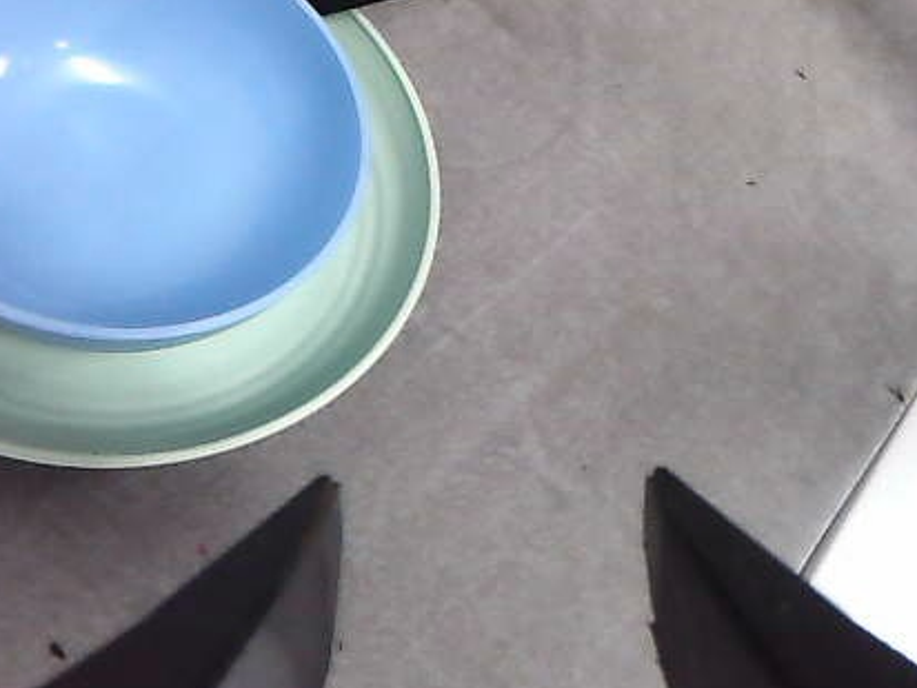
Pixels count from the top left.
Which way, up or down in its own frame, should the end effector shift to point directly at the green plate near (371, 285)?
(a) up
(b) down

(b)

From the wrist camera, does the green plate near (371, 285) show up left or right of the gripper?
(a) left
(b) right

(a)

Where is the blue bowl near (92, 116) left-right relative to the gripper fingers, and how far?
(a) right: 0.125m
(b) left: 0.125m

(b)

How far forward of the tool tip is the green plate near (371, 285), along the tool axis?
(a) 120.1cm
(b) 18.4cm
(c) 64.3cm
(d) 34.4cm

(b)

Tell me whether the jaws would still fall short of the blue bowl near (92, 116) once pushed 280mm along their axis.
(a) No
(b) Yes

(a)

